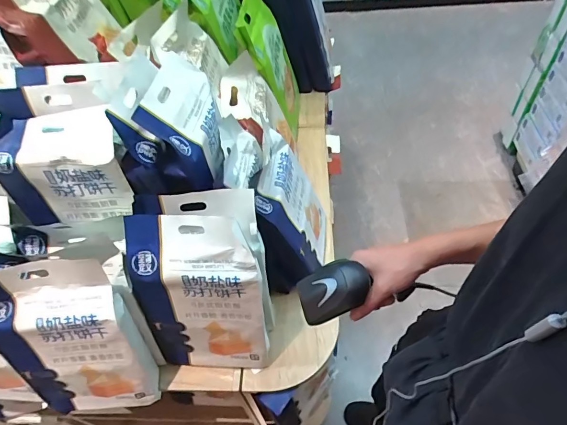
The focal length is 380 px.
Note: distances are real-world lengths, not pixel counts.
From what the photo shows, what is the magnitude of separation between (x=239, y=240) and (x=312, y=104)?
0.868 metres

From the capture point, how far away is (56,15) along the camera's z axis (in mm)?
737

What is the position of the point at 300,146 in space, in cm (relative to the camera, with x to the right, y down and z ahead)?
(5.4, -20.6, 119.0)

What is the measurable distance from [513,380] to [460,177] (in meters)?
1.998

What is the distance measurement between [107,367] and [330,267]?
0.446m

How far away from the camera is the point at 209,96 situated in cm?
69.4

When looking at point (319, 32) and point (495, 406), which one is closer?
point (495, 406)

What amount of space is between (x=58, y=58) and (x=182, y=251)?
41.7 centimetres

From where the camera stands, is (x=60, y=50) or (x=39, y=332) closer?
(x=39, y=332)

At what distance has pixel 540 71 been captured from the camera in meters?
1.839

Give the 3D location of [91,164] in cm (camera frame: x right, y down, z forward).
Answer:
(-29.5, -7.4, 58.9)

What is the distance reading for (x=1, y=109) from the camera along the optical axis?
0.626m

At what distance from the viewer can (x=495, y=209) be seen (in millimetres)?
1888

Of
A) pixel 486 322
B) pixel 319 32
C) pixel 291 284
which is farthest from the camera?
pixel 319 32

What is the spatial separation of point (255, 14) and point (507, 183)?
5.195 feet

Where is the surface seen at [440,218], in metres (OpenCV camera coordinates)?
(0.778, 0.027, 1.889)

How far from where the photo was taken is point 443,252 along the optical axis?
0.485 metres

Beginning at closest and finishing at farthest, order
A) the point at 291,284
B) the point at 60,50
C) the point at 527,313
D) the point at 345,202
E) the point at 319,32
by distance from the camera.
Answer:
1. the point at 527,313
2. the point at 60,50
3. the point at 291,284
4. the point at 319,32
5. the point at 345,202

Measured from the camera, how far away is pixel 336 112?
2.310 m

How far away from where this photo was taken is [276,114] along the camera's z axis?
1004 millimetres

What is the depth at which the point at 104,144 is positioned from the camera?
23.33 inches

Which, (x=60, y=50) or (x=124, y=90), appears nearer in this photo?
(x=124, y=90)

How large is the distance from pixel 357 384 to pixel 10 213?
118.1 cm
